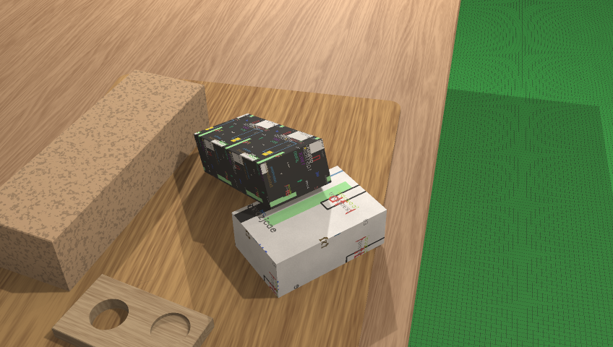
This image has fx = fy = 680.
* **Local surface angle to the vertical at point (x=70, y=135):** 90 deg
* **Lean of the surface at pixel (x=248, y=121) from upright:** 69 deg
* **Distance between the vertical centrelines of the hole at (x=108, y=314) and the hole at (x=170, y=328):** 5.0 cm
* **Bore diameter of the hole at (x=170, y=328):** 2.9 cm
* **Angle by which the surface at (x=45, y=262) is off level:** 90 deg
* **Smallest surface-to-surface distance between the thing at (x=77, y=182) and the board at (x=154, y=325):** 1.9 cm
